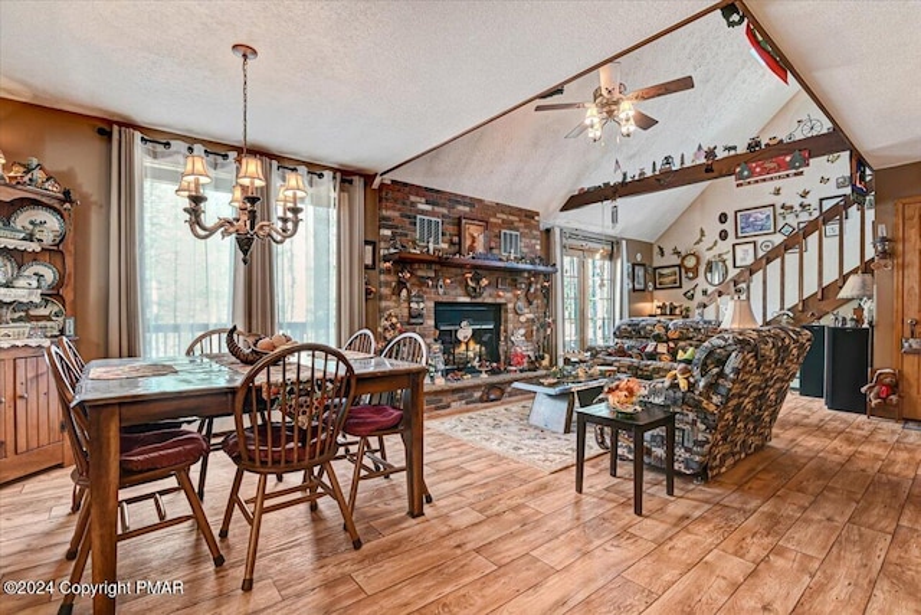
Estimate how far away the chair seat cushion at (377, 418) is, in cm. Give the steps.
Edges: (345, 420), (401, 421)
Actual span: about 31.5 cm
Span in pixels = sqrt((401 - 345)^2 + (421 - 420)^2) = 56 px
Focal length: about 440 px
Distance from the camera = focal length * actual span / span in pixels = 440 * 31.5 / 56 = 247.5 cm
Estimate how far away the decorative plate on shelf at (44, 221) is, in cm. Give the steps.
Edges: (13, 212), (64, 239)
Actual span: about 40.2 cm
Span in pixels = sqrt((64 - 13)^2 + (239 - 212)^2) = 58 px
Distance from the camera = focal length * actual span / span in pixels = 440 * 40.2 / 58 = 305.0 cm
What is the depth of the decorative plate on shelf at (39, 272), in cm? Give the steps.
Edges: (26, 263), (56, 286)
Actual span: about 27.0 cm
Span in pixels = sqrt((56 - 26)^2 + (286 - 263)^2) = 38 px
Distance from the camera = focal length * actual span / span in pixels = 440 * 27.0 / 38 = 312.6 cm
